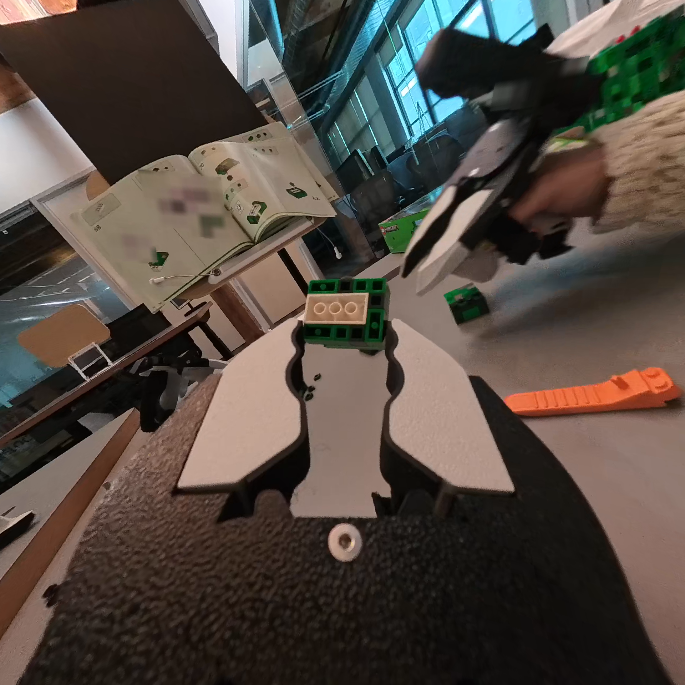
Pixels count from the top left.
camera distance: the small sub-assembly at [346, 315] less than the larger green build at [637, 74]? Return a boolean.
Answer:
true
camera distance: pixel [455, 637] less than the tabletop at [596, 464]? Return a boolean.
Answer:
true
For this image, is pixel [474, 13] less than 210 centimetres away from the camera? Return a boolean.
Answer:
false
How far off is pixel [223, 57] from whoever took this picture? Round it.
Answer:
293 centimetres
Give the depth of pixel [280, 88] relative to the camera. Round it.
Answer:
317 centimetres
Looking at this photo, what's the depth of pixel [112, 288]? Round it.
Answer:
331 centimetres
